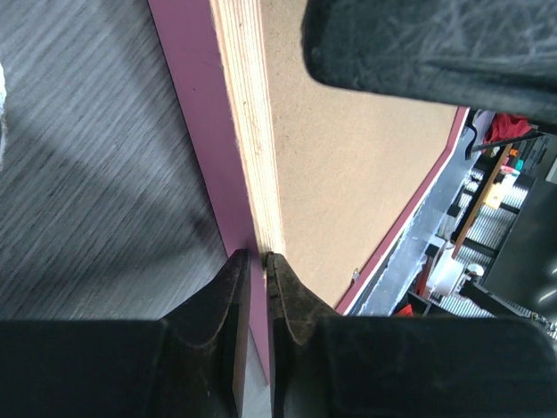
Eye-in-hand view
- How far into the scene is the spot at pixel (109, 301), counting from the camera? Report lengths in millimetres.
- 114 millimetres
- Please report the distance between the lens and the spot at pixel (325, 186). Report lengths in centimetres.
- 21.6 centimetres
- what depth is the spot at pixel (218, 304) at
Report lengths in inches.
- 3.5 inches
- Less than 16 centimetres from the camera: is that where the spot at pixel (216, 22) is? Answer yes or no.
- yes
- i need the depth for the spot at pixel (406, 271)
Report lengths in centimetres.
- 75.4 centimetres
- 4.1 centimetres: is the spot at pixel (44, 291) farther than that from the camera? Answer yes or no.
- yes
